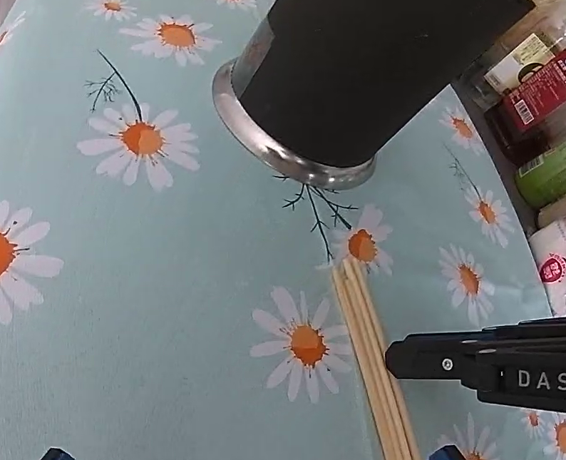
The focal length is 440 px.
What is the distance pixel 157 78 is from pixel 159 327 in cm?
15.4

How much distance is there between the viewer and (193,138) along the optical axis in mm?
235

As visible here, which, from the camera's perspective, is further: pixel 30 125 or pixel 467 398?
pixel 467 398

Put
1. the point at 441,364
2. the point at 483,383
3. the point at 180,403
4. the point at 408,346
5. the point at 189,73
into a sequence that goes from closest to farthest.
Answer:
the point at 483,383 < the point at 180,403 < the point at 441,364 < the point at 408,346 < the point at 189,73

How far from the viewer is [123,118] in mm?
220

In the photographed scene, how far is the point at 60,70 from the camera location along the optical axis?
21.8cm

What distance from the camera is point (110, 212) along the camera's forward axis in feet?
0.617

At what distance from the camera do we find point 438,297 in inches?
10.57

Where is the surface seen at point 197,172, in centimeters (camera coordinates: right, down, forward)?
(-4.3, -3.1, 22.4)

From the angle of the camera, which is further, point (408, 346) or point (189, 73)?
point (189, 73)

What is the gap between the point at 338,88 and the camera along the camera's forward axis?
21.6 cm

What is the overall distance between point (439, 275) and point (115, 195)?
0.673ft

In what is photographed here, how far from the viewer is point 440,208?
32.3 cm

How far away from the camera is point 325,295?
0.222 m

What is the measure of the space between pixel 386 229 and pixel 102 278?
0.574 ft

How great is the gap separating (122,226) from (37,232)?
0.126ft

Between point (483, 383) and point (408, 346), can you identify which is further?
point (408, 346)

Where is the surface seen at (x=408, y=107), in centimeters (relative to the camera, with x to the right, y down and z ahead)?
(6.8, -7.0, 23.0)

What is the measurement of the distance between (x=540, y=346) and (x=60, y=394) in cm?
17.4

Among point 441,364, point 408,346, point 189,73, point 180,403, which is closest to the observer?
point 180,403

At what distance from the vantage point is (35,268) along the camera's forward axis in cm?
15.8

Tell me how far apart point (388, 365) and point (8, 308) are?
17.9 cm

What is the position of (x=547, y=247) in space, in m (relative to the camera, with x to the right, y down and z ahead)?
(0.246, 0.004, 0.361)
